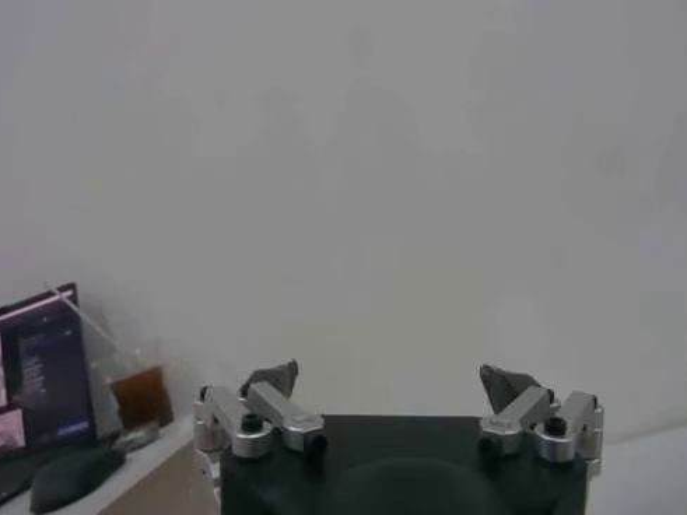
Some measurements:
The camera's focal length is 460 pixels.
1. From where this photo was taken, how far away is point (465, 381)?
Roughly 0.661 m.
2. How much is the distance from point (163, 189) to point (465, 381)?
Estimated: 0.560 m.
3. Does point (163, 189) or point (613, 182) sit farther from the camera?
point (163, 189)
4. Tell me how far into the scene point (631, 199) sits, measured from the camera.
0.587 m or so.
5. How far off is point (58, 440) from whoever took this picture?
Somewhere near 0.747 m.
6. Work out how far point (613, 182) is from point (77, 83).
About 0.843 m.
